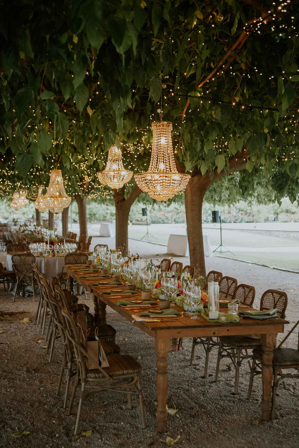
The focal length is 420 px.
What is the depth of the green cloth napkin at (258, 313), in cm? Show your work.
Endpoints: (238, 314), (277, 312)
Real span ≈ 35.2 cm
Span in pixels = √((277 - 238)² + (314 - 312)²) = 39 px
Depth = focal length × real span / span in pixels = 420 × 35.2 / 39 = 379.1 cm
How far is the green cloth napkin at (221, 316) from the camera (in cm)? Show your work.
Endpoints: (200, 313), (239, 321)
Real span ≈ 35.0 cm
Span in pixels = √((239 - 200)² + (321 - 313)²) = 40 px
Depth = focal length × real span / span in pixels = 420 × 35.0 / 40 = 367.5 cm
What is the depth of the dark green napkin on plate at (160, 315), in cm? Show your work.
Endpoints: (138, 315), (181, 313)
Real span ≈ 41.1 cm
Span in pixels = √((181 - 138)² + (315 - 313)²) = 43 px
Depth = focal length × real span / span in pixels = 420 × 41.1 / 43 = 401.4 cm
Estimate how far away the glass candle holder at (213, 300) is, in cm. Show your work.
Endpoints: (213, 281), (213, 319)
Real span ≈ 35.3 cm
Span in pixels = 319 - 281 = 38 px
Depth = focal length × real span / span in pixels = 420 × 35.3 / 38 = 390.2 cm
